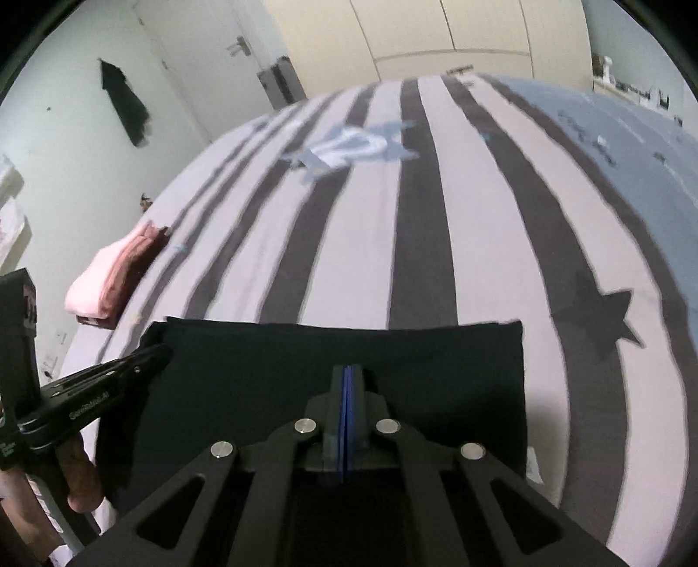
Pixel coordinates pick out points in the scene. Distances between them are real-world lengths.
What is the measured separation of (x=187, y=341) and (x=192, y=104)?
2.46 meters

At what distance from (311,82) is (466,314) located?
4.807ft

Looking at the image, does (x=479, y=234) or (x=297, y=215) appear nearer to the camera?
(x=479, y=234)

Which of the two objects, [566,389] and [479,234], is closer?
[566,389]

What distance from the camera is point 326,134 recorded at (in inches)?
14.83

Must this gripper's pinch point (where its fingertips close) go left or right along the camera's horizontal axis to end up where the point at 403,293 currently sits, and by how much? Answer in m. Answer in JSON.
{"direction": "right", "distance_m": 0.031}

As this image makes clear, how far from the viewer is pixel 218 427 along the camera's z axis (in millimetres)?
132

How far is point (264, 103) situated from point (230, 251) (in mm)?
1980

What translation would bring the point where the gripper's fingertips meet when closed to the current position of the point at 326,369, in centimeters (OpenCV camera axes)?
(-1.4, 0.1, 0.8)

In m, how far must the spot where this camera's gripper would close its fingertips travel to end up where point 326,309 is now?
0.05

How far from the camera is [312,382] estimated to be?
0.14 metres

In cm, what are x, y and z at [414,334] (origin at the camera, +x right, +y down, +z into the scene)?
(3.3, 1.9, 13.6)

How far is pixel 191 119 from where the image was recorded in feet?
5.36

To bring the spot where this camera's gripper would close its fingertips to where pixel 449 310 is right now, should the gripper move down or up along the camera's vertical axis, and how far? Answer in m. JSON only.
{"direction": "up", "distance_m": 0.029}

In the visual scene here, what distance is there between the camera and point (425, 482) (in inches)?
2.07

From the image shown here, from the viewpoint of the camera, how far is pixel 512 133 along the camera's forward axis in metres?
0.24

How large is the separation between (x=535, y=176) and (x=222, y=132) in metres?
2.39

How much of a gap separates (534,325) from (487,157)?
0.19m

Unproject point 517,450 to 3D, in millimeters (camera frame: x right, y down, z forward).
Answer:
(72, 66, 86)

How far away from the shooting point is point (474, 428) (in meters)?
0.10

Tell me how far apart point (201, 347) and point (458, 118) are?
1.341ft

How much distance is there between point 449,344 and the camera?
0.419 ft

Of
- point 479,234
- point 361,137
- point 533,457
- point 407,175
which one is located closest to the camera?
point 533,457

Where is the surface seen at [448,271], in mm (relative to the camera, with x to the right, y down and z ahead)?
(61, -16, 161)

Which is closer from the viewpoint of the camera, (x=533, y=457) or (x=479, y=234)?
(x=533, y=457)

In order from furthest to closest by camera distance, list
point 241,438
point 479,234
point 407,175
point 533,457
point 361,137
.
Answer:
point 361,137, point 407,175, point 479,234, point 241,438, point 533,457

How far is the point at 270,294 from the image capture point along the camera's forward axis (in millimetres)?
196
